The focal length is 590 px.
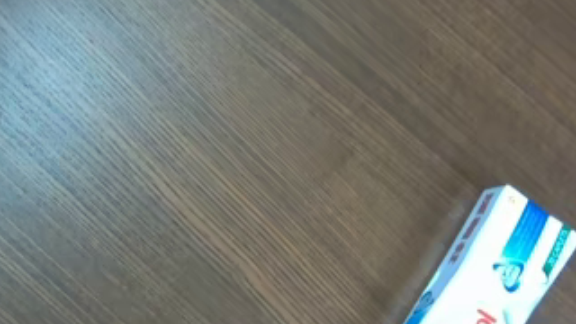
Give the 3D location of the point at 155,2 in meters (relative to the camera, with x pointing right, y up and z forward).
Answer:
(-0.078, 0.093, 0.337)

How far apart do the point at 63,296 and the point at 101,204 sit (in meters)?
0.053

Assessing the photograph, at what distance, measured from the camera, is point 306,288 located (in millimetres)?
330

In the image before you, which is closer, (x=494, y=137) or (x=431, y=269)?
(x=431, y=269)

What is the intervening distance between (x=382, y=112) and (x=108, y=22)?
16.8 cm

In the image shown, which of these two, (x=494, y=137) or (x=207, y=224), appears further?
(x=494, y=137)

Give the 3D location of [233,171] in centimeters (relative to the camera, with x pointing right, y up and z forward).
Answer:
(-3.2, -0.6, 33.1)

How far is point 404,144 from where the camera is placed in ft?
1.178

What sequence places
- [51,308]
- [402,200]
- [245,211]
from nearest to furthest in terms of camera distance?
[51,308], [245,211], [402,200]

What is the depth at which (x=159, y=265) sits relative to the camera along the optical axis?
1.023 feet

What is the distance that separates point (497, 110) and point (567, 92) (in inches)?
1.91

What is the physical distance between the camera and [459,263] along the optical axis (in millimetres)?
329

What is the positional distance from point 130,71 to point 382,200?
0.534 feet

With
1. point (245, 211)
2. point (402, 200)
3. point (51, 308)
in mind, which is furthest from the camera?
point (402, 200)

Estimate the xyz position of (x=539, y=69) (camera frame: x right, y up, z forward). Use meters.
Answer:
(0.151, 0.057, 0.390)

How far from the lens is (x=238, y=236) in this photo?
32.5cm

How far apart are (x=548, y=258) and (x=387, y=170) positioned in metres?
0.095

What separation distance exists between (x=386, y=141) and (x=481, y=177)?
6.1 centimetres

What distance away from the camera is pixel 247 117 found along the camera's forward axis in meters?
0.339

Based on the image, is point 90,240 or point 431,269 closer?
point 90,240

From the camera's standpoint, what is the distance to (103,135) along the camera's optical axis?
0.316m

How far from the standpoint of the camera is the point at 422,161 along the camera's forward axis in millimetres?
360

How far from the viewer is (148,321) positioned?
12.02 inches
